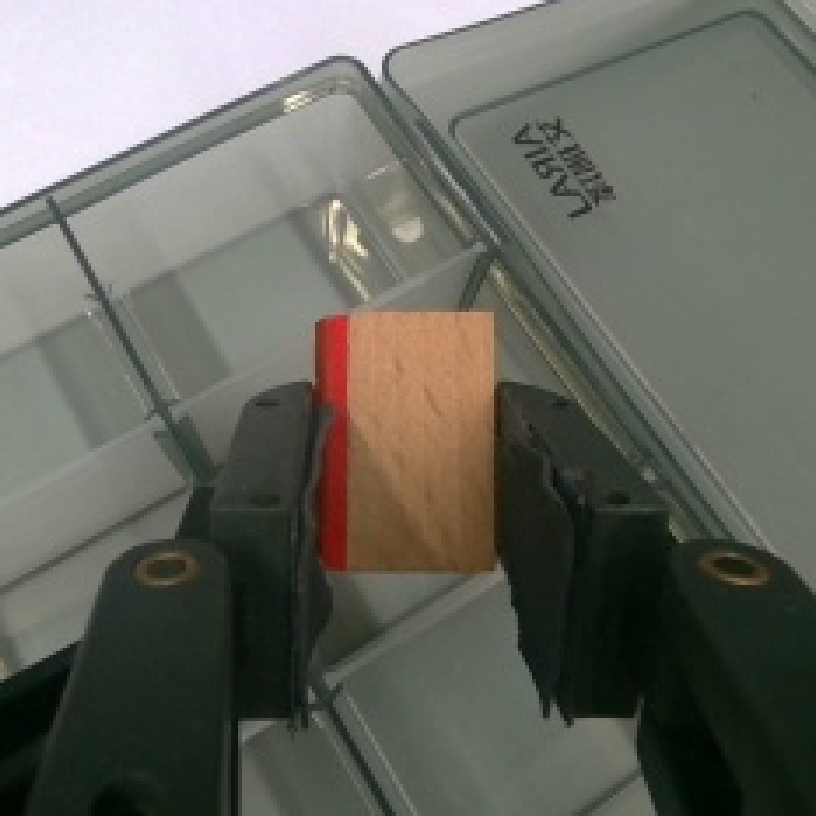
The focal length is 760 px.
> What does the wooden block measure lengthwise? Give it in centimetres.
Roughly 3.2 centimetres at its longest.
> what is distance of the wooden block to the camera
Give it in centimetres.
Its depth is about 9.1 centimetres.
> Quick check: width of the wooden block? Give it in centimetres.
That'd be about 2.1 centimetres.
